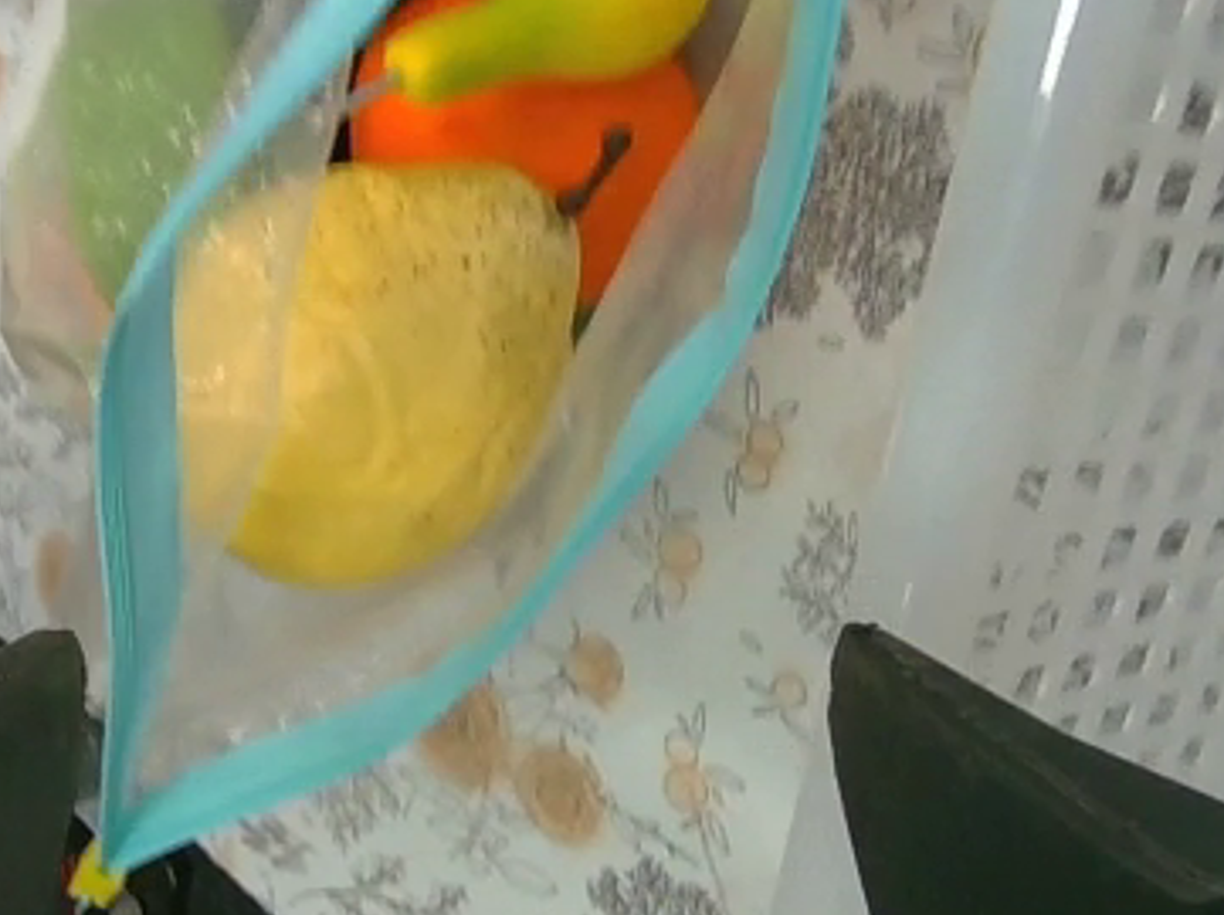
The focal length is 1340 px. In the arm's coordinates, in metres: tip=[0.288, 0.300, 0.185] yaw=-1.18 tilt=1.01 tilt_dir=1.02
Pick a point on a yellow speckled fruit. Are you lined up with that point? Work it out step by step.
Yellow speckled fruit: at (374, 442)
Going straight down, the gripper lands at: (1031, 514)
Gap right in the image ≈ -0.061 m
Gap up in the image ≈ 0.019 m
Image right, in the arm's axes = (cos(yaw), sin(yaw)) = (cos(-1.18), sin(-1.18)) = (0.381, -0.925)
Image up, in the arm's axes = (-sin(yaw), cos(yaw)) = (0.925, 0.381)
Move = gap right * image right + gap up * image up = -0.061 * (0.381, -0.925) + 0.019 * (0.925, 0.381) = (-0.006, 0.064) m
New position = tip + move = (0.288, 0.300) + (-0.006, 0.064) = (0.282, 0.364) m
Distance to move = sqrt((-0.006)^2 + 0.064^2) = 0.064 m
Lined up (within 0.02 m)? 0.064 >= 0.02, so no
